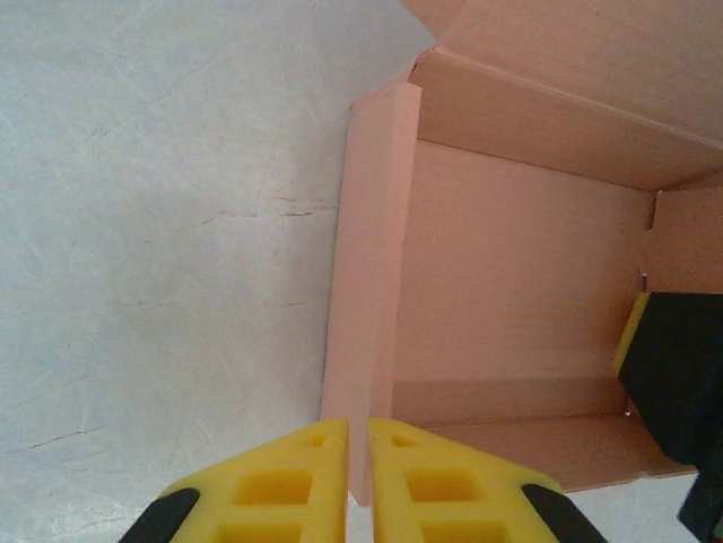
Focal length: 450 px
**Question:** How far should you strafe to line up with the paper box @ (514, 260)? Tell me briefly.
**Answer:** It's 5.5 cm to the right.

